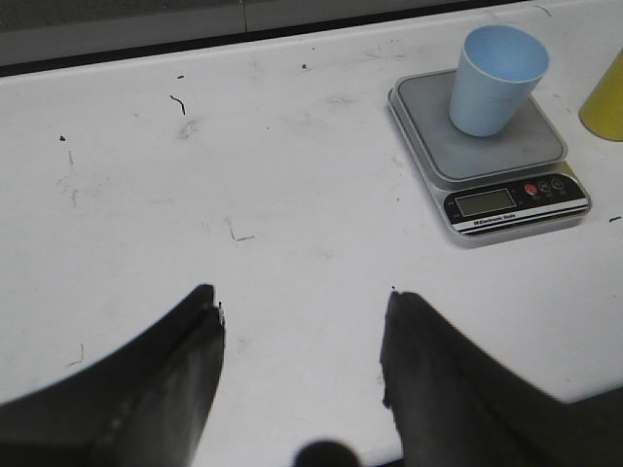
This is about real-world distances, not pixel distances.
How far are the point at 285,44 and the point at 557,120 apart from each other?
334 mm

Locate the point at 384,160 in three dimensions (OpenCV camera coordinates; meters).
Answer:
(0.077, -0.055, 0.504)

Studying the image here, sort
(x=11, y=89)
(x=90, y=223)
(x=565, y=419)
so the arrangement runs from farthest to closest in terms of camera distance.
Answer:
(x=11, y=89) → (x=90, y=223) → (x=565, y=419)

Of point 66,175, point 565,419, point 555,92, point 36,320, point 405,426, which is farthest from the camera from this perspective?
point 555,92

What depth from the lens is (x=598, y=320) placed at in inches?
16.35

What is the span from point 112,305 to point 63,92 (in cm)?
27.4

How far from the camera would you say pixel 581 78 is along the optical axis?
59.0 cm

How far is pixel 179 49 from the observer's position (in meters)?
0.59

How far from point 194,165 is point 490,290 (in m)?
0.31

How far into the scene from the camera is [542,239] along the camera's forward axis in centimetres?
45.8

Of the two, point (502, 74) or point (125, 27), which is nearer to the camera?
point (502, 74)

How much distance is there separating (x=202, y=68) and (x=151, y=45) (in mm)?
73

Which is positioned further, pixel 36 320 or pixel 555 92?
pixel 555 92

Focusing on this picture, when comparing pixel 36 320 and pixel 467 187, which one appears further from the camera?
pixel 467 187

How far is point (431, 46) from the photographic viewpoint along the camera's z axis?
0.61m

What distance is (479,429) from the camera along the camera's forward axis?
7.3cm

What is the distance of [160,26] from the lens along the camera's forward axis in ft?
1.85

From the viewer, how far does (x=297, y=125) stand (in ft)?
1.73

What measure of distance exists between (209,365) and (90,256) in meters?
0.37

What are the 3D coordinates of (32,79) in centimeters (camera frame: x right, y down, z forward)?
(-31.9, -15.1, 55.0)

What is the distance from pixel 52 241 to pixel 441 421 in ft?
1.43

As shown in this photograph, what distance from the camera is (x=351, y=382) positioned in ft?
1.24

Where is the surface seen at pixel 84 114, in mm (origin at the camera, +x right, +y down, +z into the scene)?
(-248, -106, 523)
